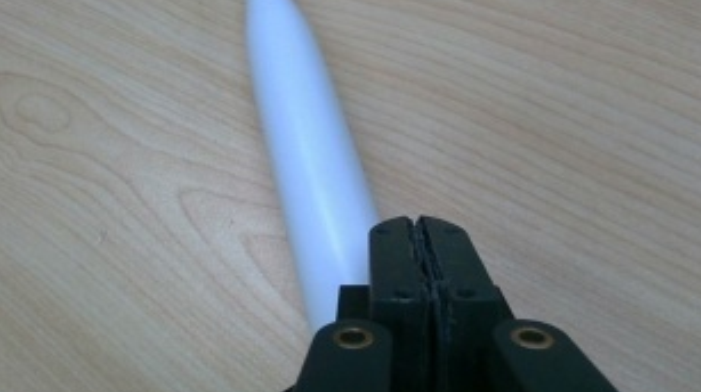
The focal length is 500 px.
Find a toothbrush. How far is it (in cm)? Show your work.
Pixel: (311, 167)
Opposite edges: (267, 143), (345, 125)
Size in pixels = √((345 − 267)² + (143 − 125)²) = 80 px
Actual size ≈ 2.4 cm
Distance = focal length × actual size ÷ size in pixels = 500 × 2.4 ÷ 80 = 15.0 cm
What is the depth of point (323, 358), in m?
0.066
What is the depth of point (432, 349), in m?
0.079
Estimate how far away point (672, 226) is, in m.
0.141
